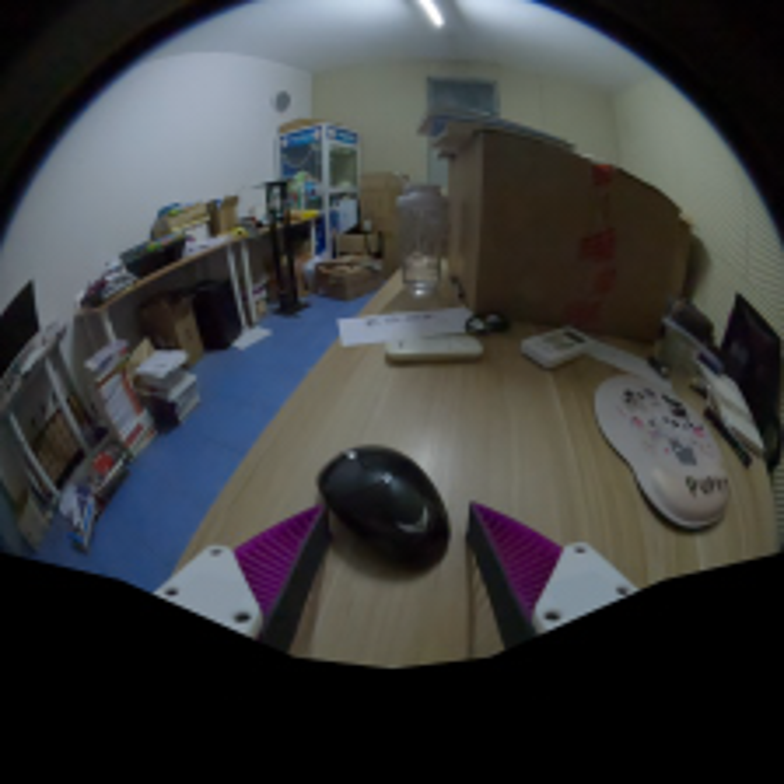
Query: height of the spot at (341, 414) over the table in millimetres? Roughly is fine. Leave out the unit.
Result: 0
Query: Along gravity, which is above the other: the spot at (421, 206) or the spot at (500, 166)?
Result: spot at (500, 166)
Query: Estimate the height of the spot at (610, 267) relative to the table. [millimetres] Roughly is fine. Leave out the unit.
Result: 129
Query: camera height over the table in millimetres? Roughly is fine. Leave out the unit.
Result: 191
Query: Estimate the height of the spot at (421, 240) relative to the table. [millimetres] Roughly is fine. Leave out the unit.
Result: 113
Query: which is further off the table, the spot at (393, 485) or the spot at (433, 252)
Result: spot at (433, 252)
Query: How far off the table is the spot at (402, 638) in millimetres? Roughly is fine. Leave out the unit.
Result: 0
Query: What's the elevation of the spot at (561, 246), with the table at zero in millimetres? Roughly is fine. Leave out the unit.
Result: 144
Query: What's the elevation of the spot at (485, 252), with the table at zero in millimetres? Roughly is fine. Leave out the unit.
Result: 114
